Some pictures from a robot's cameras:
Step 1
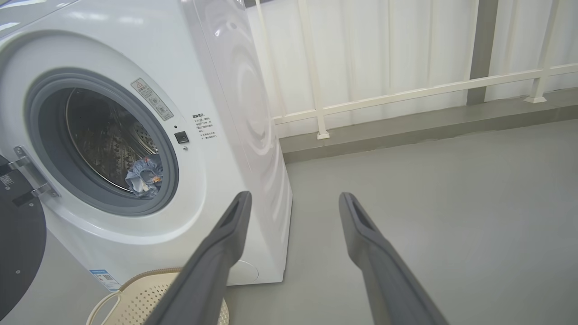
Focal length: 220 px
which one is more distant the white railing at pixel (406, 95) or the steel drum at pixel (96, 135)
white railing
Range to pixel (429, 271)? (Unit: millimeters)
567
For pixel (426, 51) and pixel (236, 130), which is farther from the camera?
pixel (426, 51)
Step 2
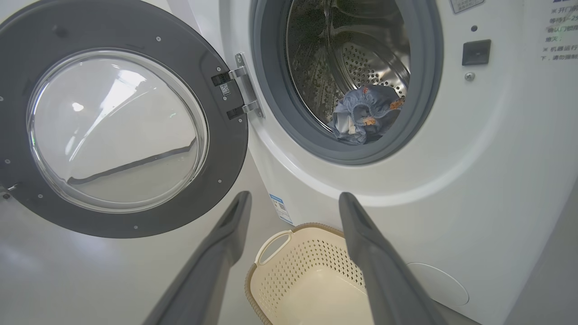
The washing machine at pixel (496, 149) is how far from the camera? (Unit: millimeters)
221
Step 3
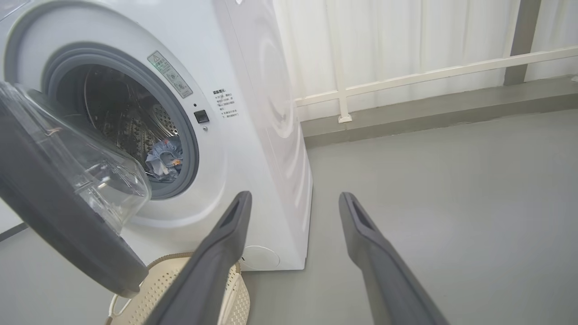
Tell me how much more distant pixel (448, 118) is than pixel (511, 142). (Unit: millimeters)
210
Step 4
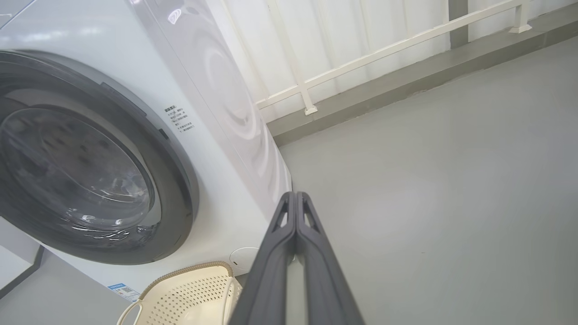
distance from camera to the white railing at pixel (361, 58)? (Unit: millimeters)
1192
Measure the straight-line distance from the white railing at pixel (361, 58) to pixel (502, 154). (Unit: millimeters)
839
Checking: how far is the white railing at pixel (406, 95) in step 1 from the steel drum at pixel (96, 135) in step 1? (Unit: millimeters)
1389
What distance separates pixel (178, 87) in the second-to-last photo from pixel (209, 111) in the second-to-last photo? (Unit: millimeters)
63
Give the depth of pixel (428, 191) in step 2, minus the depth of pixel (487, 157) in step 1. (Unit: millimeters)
-626
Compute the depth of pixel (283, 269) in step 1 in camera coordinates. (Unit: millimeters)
643
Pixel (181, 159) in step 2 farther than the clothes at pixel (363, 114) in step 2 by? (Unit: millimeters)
62
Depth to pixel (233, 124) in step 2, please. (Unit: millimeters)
495
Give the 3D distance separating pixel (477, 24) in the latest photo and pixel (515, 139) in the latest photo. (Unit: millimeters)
983
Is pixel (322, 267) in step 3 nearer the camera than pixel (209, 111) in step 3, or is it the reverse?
pixel (209, 111) in step 3
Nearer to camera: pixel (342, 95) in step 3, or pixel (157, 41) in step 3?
pixel (157, 41) in step 3
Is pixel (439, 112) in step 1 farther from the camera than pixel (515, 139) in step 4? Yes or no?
yes
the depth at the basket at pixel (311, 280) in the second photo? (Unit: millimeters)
578
